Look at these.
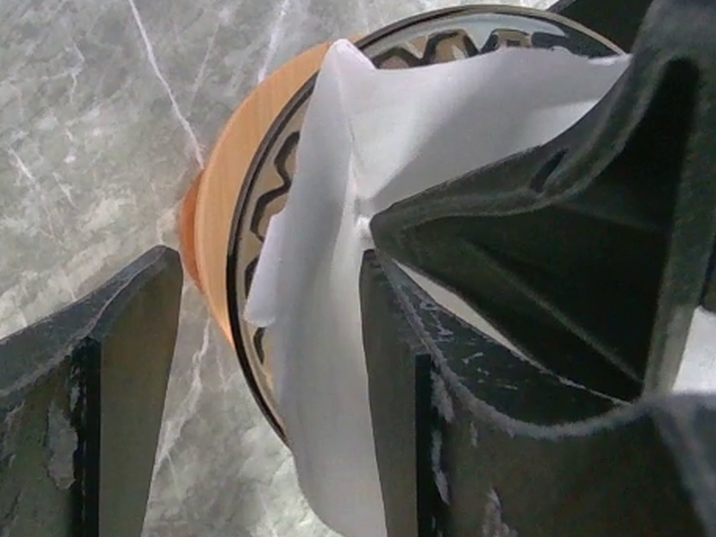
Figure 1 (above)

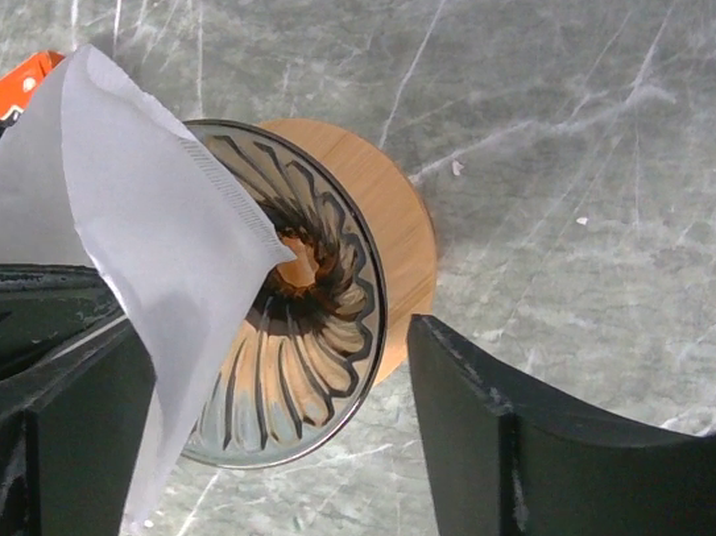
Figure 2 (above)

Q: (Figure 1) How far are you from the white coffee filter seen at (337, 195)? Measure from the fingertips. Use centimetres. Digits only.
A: 2.3
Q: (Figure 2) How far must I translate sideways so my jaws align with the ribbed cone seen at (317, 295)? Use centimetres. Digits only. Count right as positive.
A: 1.0
